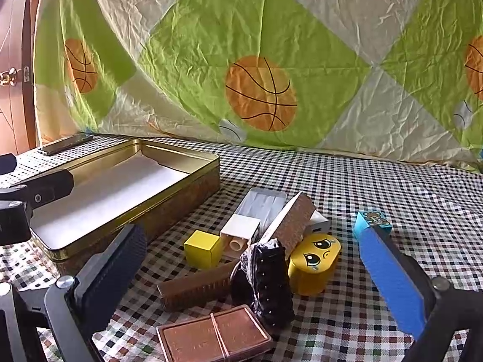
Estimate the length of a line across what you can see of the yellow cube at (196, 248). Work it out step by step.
Physical size ~ 3.9 cm
Edge pixels: (182, 245), (222, 255)
Size in the image = sqrt((222 - 182)**2 + (255 - 245)**2) = 41 px
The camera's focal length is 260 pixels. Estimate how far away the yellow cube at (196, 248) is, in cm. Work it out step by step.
Depth = focal length * physical size / size in the image = 260 * 3.9 / 41 = 24.7 cm
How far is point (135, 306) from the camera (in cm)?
17.7
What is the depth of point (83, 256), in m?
0.180
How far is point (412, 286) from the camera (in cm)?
6.2
